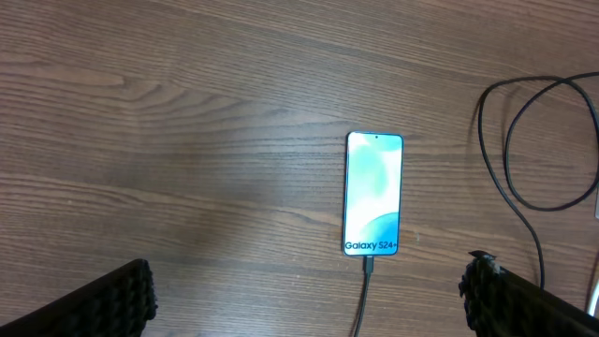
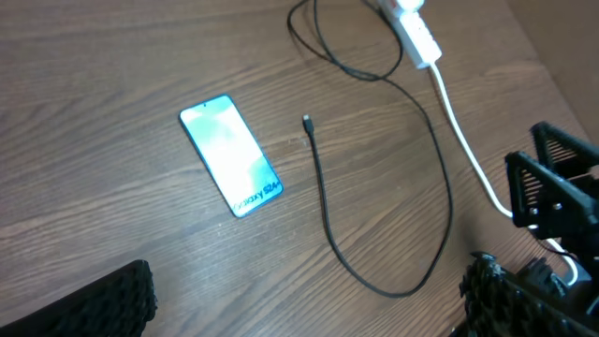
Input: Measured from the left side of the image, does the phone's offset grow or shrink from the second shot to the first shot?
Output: Grow.
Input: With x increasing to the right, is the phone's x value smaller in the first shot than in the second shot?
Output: No.
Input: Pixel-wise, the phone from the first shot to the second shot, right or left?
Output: Left.
